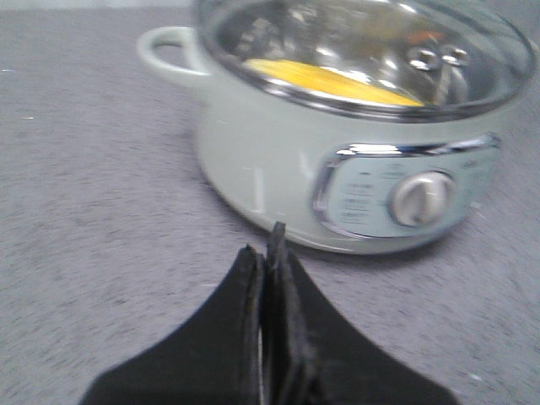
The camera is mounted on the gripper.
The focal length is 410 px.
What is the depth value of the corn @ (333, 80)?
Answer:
Approx. 33 cm
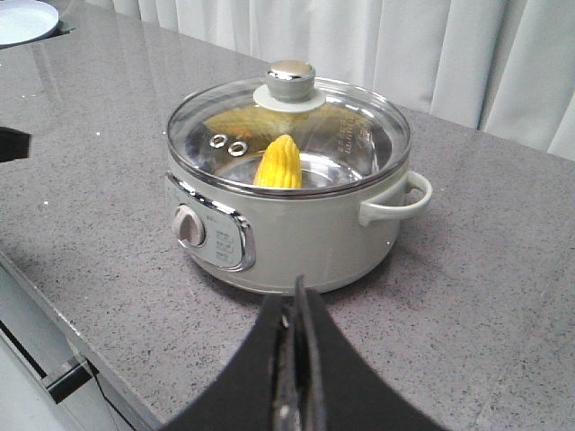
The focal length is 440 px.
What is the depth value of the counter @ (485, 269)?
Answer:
Approx. 47 cm
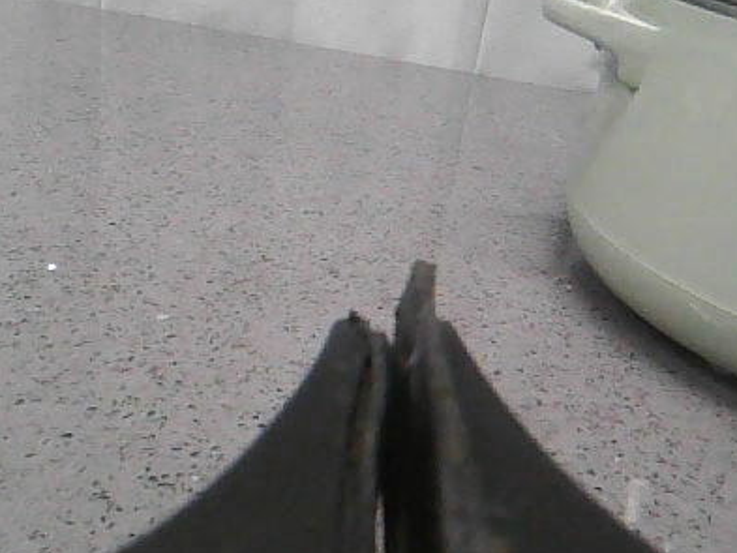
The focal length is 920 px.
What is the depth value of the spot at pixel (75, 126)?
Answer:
Approx. 49 cm
